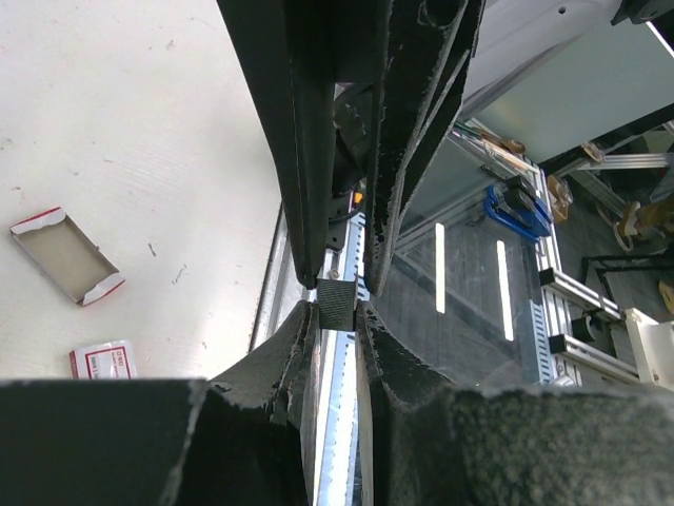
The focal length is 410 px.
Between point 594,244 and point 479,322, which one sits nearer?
point 479,322

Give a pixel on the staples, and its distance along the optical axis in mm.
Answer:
(337, 304), 130 mm

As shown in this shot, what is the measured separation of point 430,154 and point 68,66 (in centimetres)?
39.1

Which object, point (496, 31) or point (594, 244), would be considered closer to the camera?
point (496, 31)

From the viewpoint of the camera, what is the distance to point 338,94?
0.414 m

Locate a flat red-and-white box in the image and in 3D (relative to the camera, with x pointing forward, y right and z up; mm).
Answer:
(104, 361), at (295, -168, -75)

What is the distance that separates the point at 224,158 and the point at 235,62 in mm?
145

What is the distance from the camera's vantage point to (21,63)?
0.354m

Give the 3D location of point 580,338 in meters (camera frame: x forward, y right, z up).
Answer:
(0.705, 0.419, -0.141)

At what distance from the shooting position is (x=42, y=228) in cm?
31.5

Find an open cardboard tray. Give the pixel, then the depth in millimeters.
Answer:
(66, 253), 319 millimeters

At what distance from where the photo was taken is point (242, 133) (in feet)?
1.527

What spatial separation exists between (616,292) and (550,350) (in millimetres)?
2397

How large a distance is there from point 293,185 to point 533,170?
2.880ft

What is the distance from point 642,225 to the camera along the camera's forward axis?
2.735m

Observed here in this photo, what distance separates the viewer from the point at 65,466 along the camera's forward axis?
0.030m

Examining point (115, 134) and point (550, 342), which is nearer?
point (115, 134)

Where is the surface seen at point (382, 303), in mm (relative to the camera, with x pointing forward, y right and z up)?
(506, 55, -56)

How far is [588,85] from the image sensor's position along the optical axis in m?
0.698

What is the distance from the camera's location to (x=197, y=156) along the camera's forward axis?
42.1 centimetres
